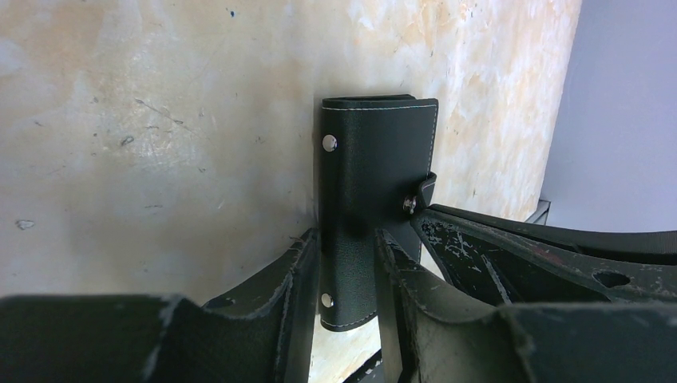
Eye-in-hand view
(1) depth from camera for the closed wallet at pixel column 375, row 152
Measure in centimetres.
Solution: 14.9
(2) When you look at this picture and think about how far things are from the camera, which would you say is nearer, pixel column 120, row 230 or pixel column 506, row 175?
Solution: pixel column 120, row 230
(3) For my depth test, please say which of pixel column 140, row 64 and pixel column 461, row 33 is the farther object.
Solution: pixel column 461, row 33
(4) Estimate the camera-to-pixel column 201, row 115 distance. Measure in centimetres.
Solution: 10.3
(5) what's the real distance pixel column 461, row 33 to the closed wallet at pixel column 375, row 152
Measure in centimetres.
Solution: 12.1
